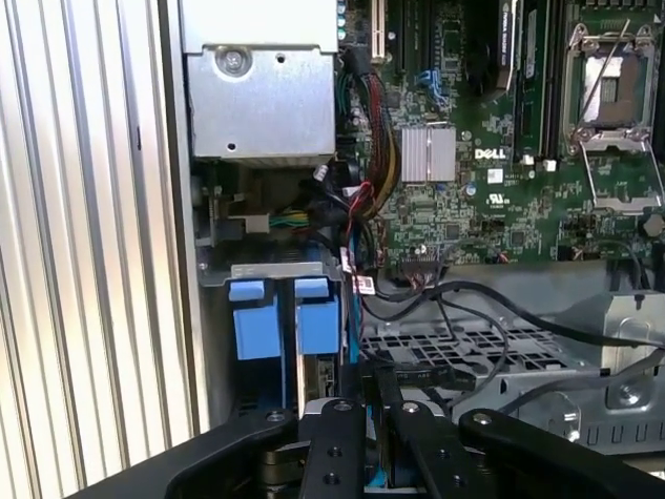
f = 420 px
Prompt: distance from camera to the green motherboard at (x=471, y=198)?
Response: 13.5 in

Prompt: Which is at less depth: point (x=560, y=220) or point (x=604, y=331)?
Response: point (x=604, y=331)

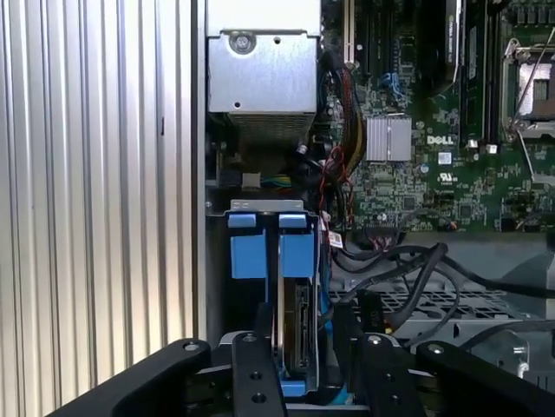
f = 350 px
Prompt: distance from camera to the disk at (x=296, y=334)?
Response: 8.6 in

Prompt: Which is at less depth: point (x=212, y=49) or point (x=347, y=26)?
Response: point (x=212, y=49)

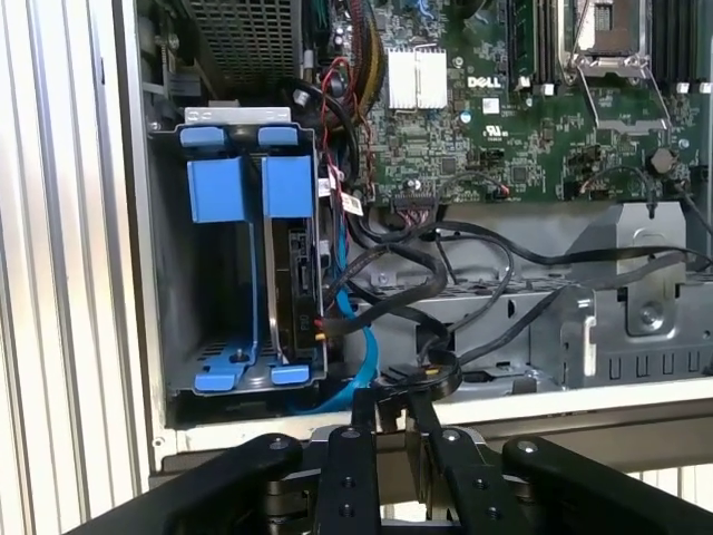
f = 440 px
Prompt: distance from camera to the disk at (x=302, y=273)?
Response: 7.8 in

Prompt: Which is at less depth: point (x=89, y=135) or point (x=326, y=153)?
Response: point (x=326, y=153)

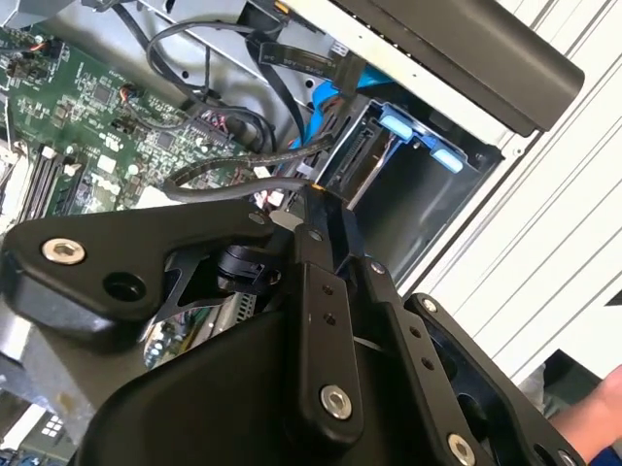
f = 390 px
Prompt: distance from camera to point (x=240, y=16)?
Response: 8.6 in

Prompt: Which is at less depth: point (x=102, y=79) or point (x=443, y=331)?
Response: point (x=443, y=331)

